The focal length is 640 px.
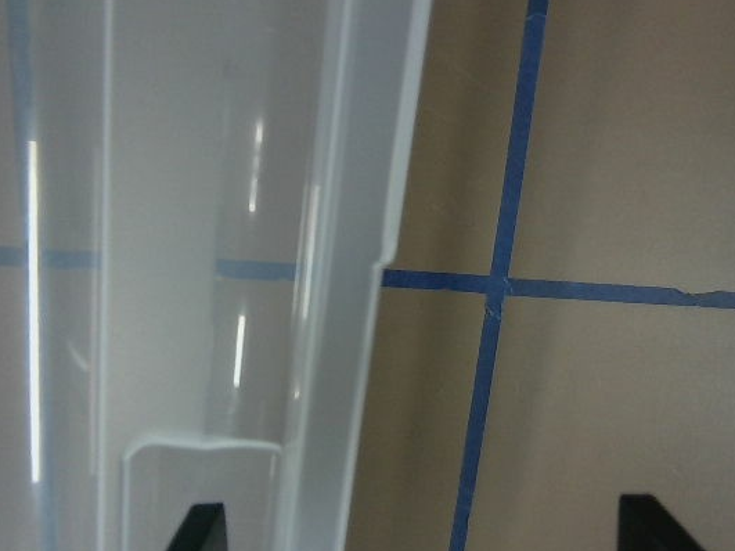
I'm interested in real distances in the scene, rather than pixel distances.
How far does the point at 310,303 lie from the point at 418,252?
0.209 ft

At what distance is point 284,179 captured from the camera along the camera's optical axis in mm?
324

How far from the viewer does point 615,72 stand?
1.059 ft

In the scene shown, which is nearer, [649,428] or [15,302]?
[15,302]

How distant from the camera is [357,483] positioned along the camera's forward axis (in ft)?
1.240

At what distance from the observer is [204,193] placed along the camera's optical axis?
0.322 meters

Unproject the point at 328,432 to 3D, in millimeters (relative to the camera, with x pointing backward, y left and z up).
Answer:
(-367, 22, -90)

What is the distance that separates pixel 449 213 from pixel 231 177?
112mm

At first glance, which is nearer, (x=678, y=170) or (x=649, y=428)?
(x=678, y=170)

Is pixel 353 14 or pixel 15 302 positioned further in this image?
pixel 15 302

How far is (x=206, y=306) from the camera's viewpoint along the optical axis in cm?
33.9

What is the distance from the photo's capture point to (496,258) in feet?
1.133

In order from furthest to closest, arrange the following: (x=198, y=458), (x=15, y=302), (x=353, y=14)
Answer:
(x=198, y=458) > (x=15, y=302) > (x=353, y=14)

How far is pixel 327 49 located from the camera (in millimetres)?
308

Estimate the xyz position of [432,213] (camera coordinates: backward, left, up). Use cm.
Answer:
(-33.6, -3.4, 3.2)

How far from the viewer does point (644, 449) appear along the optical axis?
388 mm

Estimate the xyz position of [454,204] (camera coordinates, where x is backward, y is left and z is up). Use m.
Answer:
(-0.335, -0.045, 0.037)

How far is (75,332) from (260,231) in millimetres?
111

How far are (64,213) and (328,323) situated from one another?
14.4 cm

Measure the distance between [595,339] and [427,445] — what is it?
11.4 centimetres

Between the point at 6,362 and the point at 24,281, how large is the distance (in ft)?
0.152

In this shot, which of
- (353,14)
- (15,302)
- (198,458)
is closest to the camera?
(353,14)

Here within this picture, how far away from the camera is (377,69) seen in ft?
1.026
